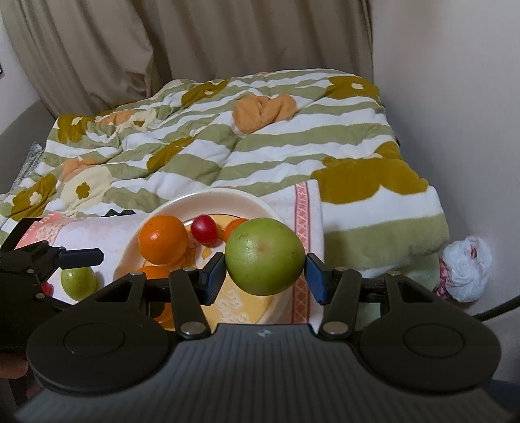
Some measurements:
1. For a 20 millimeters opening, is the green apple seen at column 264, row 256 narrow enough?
No
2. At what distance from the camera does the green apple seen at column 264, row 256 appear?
121 millimeters
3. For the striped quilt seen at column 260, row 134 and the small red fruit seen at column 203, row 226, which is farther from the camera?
The striped quilt
